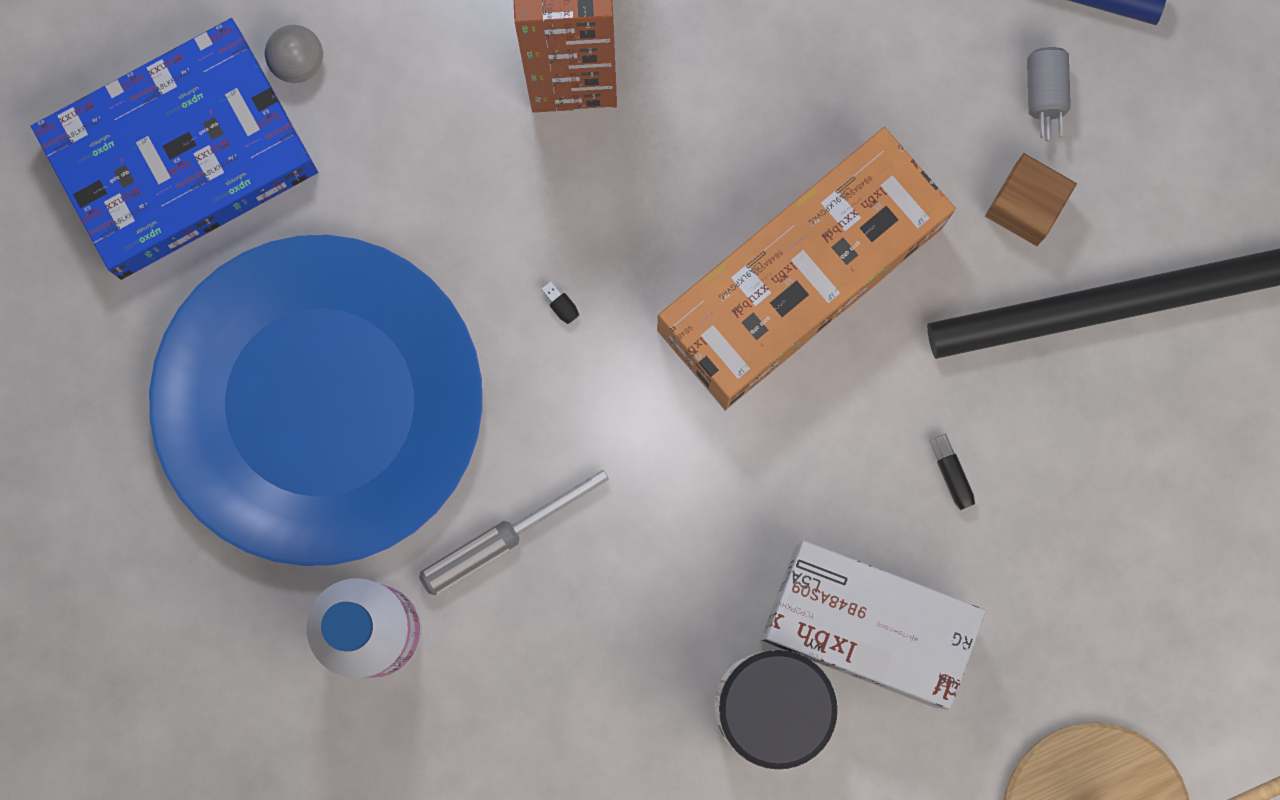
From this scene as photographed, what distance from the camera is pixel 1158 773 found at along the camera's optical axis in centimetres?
150.2

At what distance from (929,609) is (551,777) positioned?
27.9 cm

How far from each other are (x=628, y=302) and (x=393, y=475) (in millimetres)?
199

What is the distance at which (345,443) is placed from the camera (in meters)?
1.539

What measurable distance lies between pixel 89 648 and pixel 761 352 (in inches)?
19.42

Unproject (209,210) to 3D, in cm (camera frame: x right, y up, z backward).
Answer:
(-28.8, 12.7, -152.0)

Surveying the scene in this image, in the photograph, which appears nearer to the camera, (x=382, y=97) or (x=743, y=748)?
(x=743, y=748)

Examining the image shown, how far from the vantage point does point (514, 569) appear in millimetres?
1532

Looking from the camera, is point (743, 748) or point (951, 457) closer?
point (743, 748)

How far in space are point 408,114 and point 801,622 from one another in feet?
1.463

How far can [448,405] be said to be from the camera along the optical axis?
60.33 inches

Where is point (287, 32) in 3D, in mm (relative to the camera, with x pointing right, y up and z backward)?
(-239, 249, -1539)

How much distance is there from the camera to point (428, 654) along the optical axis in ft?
5.005

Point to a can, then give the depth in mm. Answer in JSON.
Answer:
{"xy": [776, 709], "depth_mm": 1412}

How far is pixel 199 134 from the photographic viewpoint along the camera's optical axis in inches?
60.10

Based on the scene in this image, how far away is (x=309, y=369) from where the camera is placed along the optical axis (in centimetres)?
154.5

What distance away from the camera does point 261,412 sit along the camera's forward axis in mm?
1541

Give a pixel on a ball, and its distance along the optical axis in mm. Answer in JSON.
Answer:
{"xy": [294, 53], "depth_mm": 1535}
